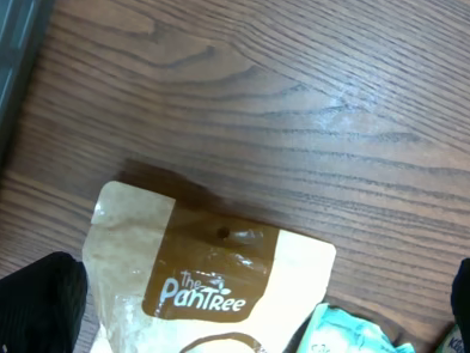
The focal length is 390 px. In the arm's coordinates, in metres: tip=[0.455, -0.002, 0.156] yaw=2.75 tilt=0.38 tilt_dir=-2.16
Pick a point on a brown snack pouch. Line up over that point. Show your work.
Brown snack pouch: pixel (208, 280)
Going straight down, the gripper lands at: (243, 170)
Error right in the image ≈ -0.021 m
Error up in the image ≈ -0.060 m
Image right, in the arm's axes = (cos(yaw), sin(yaw)) = (cos(2.75), sin(2.75)) = (-0.924, 0.382)
Image up, in the arm's axes = (-sin(yaw), cos(yaw)) = (-0.382, -0.924)
Move = error right × image right + error up × image up = -0.021 × (-0.924, 0.382) + (-0.060) × (-0.382, -0.924) = (0.042, 0.047) m
New position = tip + move = (0.455, -0.002) + (0.042, 0.047) = (0.497, 0.045) m
Length of the move = √(0.042² + 0.047²) = 0.063 m
Lined up to begin with (within 0.02 m)? 0.063 ≥ 0.02, so no
